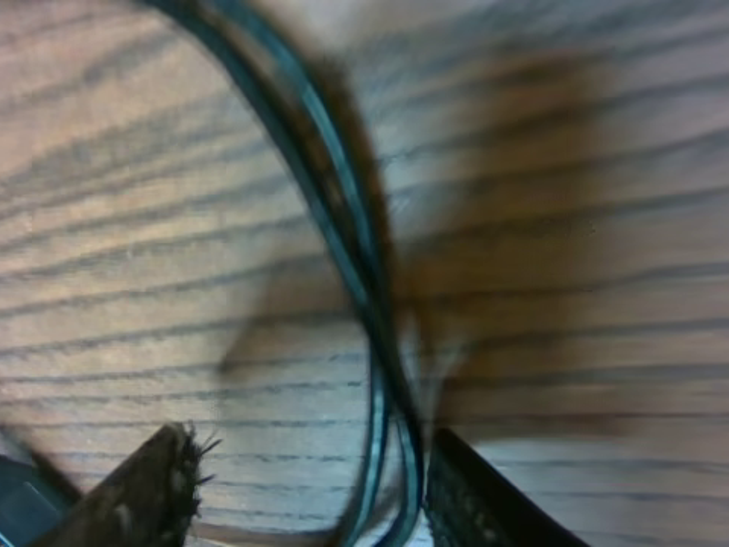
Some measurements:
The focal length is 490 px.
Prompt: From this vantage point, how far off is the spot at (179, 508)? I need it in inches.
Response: Around 2.9 in.

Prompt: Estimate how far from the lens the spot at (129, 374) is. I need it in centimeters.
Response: 11.4 cm.

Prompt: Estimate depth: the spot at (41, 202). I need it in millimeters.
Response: Looks like 104 mm.

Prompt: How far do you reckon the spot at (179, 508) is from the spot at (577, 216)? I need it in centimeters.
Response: ~8.0 cm

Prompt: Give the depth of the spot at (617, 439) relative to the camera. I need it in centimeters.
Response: Somewhere near 9.8 cm.

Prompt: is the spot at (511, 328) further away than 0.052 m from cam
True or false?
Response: true

